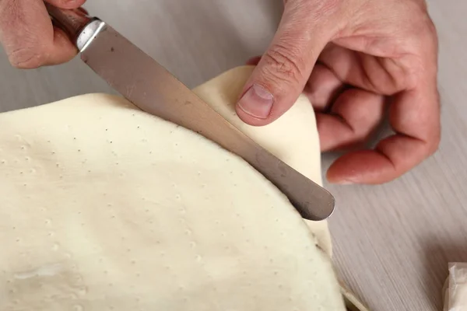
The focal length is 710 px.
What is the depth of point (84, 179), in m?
0.335
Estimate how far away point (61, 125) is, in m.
0.338
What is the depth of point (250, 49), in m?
0.462
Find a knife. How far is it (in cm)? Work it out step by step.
Location: (181, 103)
Endpoints: (46, 5), (331, 213)
Size in the image = √((331 - 46)² + (213 - 5)²) = 353 px
Real size ≈ 16.8 cm
Distance from the camera = focal length · real size / size in the image = 710 · 16.8 / 353 = 33.8 cm
